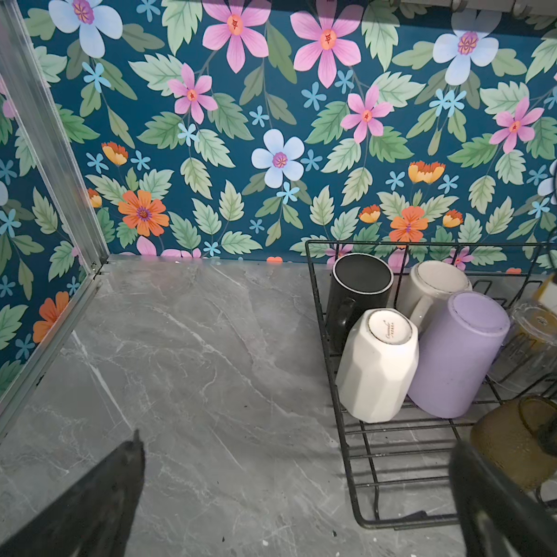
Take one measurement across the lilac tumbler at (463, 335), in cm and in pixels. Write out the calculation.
Physical size ~ 14.3 cm
Edge pixels: (425, 411), (485, 295)
Size in the image = sqrt((485 - 425)**2 + (411 - 295)**2) = 131 px
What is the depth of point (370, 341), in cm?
31.2
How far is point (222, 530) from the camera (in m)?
0.305
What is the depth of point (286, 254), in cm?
62.8
